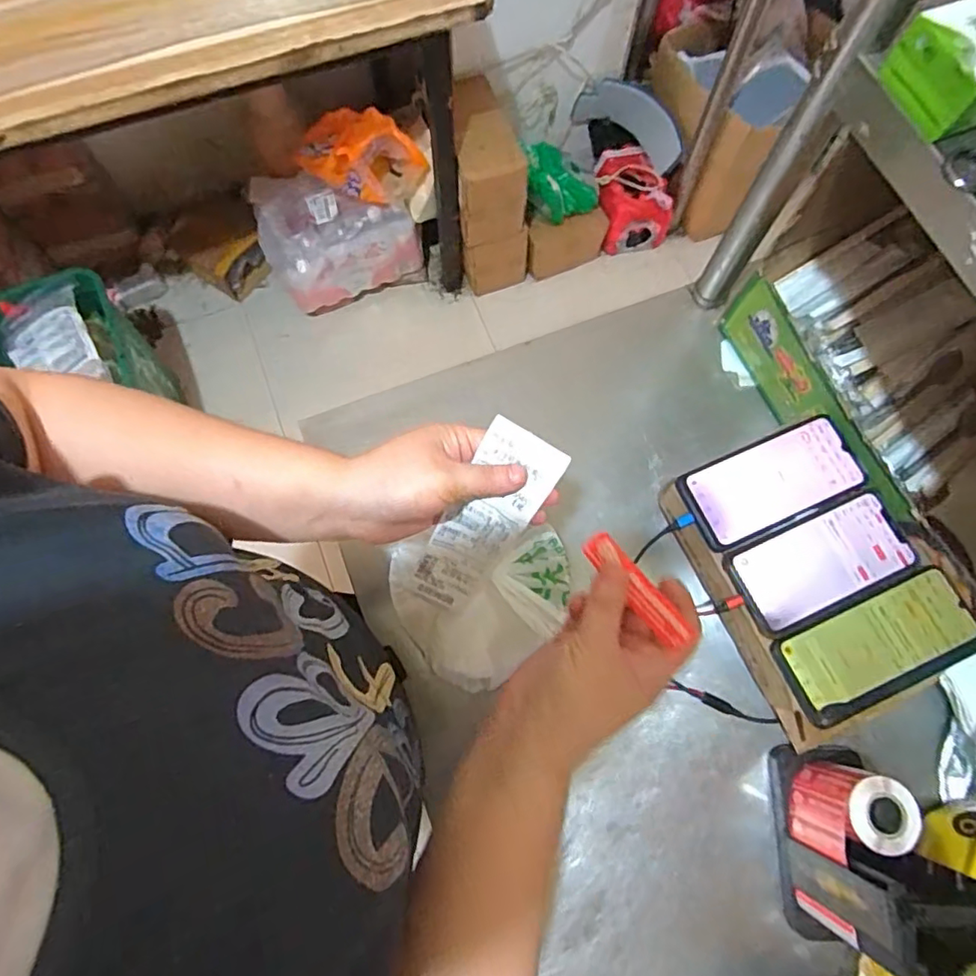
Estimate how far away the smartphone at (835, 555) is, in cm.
50.3
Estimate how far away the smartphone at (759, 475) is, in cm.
52.3
